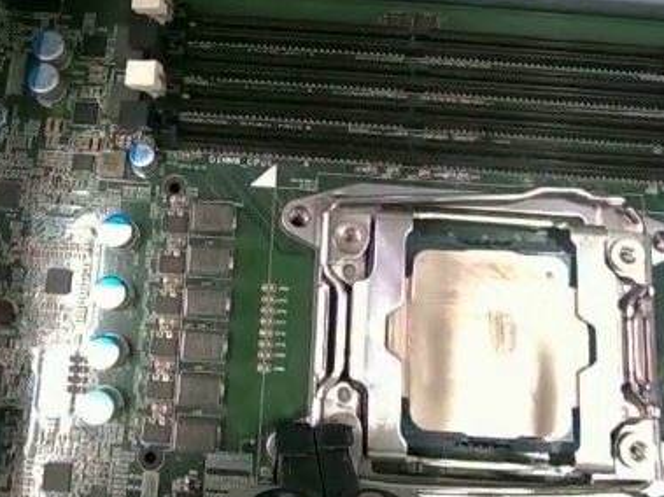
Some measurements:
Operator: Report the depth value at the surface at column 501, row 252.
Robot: 17.5 centimeters from the camera.
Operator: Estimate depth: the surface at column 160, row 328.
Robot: Depth: 17.0 centimeters.
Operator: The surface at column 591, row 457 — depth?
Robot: 17.2 centimeters from the camera.
